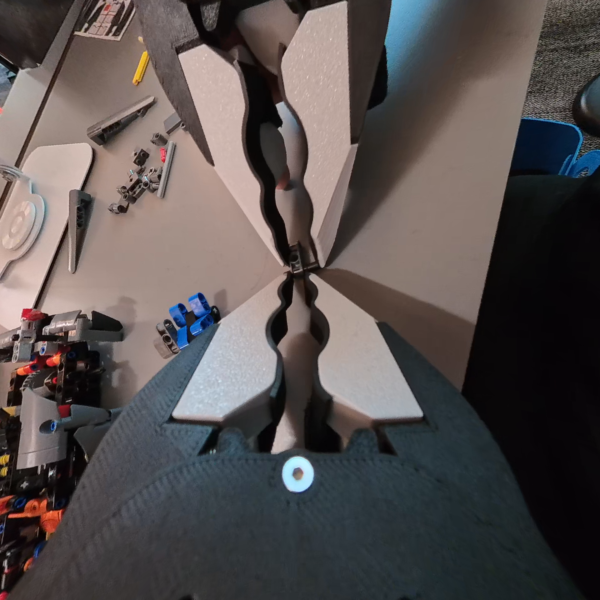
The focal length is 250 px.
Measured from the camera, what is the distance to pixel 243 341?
8.6 cm

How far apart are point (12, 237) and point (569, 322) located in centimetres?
50.1

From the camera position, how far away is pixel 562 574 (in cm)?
4.1

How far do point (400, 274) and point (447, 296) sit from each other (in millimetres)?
24

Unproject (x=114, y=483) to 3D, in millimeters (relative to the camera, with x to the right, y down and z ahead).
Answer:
(-38, 37, 51)

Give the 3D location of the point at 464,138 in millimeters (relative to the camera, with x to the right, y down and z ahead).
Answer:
(89, -87, 137)

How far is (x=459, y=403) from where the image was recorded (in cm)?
6.6

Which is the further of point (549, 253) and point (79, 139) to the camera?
point (79, 139)

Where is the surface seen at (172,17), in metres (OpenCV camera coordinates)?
(-0.048, -0.106, 0.094)

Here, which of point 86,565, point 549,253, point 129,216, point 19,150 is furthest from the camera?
point 19,150

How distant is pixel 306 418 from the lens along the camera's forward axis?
0.453 ft

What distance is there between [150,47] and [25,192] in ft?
1.189

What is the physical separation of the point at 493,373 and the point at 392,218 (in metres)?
0.091

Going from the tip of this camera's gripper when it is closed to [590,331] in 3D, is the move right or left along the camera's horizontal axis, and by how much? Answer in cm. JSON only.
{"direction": "right", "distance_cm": 12.0}

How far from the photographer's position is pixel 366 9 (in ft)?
0.265

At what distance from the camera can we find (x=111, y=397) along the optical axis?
199 mm

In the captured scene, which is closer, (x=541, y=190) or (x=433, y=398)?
(x=433, y=398)

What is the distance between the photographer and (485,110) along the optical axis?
13.5 centimetres

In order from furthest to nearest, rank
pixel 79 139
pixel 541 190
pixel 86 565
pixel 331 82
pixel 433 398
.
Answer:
pixel 79 139, pixel 541 190, pixel 331 82, pixel 433 398, pixel 86 565

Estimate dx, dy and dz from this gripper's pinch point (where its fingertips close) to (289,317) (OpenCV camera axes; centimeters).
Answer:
(-0.7, 2.6, 0.3)

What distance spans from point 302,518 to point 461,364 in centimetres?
10.5

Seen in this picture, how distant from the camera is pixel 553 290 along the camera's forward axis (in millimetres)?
116

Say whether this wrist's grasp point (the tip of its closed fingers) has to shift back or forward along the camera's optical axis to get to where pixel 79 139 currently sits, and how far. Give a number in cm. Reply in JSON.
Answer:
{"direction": "forward", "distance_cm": 16.0}

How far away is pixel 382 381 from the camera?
0.237ft

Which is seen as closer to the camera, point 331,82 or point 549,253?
point 331,82

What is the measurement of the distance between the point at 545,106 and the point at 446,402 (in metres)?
1.237

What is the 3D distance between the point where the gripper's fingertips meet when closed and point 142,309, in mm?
141
